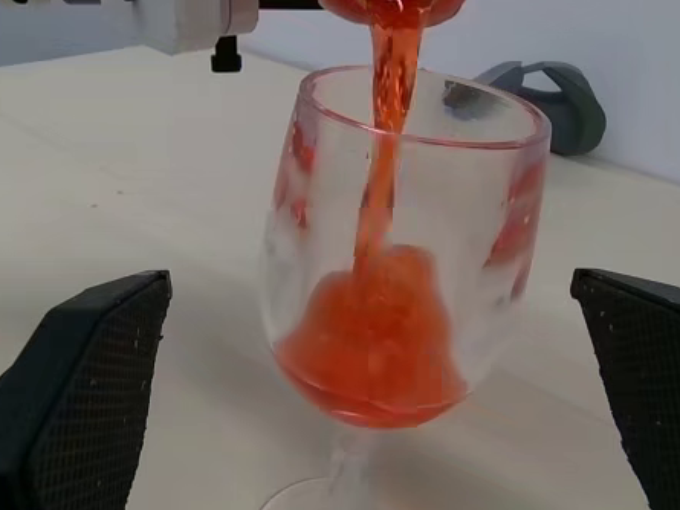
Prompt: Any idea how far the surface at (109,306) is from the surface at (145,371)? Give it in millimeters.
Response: 16 millimeters

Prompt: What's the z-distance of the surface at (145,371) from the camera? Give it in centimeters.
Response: 8.9 centimeters

